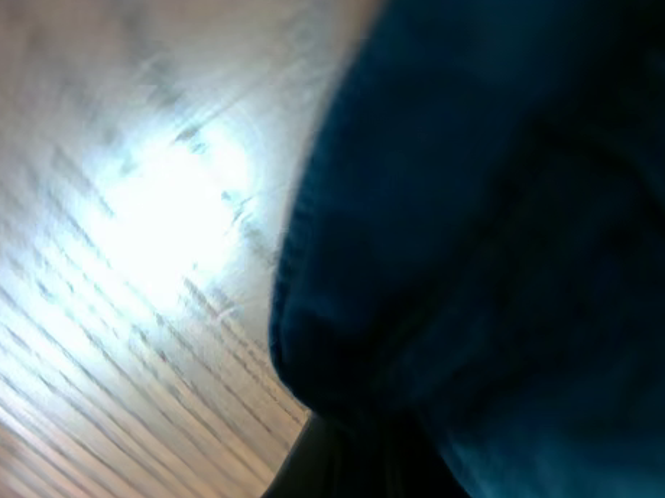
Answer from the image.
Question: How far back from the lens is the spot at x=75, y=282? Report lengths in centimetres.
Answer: roughly 9.4 centimeters

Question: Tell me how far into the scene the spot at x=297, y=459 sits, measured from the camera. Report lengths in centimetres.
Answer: roughly 6.7 centimeters

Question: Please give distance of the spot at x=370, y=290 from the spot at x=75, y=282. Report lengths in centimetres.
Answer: roughly 5.8 centimeters

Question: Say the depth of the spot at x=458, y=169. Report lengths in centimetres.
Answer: roughly 7.4 centimeters

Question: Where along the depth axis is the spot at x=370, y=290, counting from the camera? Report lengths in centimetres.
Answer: roughly 8.5 centimeters

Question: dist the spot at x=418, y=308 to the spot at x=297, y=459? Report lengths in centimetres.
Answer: roughly 3.3 centimeters

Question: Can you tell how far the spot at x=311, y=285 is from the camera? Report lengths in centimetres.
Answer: roughly 8.6 centimeters

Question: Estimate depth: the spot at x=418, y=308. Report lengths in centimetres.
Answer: roughly 8.5 centimeters

